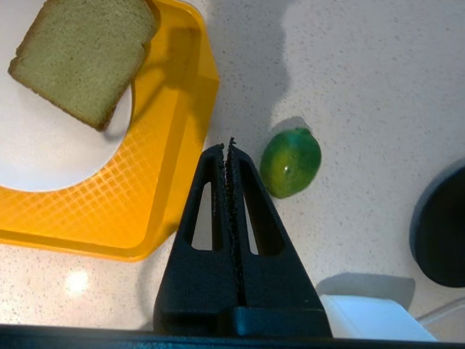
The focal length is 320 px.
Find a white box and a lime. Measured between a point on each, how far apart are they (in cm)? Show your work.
White box: pixel (369, 317), depth ≈ 39.6 cm
Lime: pixel (290, 162), depth ≈ 33.8 cm
Difference in the image plane ≈ 22.8 cm
Depth difference = 39.6 - 33.8 = 5.8 cm
Total distance = sqrt(difference in the image plane^2 + depth difference^2) = sqrt(22.8^2 + 5.8^2) = 23.5 cm
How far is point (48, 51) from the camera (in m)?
0.304
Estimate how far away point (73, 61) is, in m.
0.308
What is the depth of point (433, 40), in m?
0.382
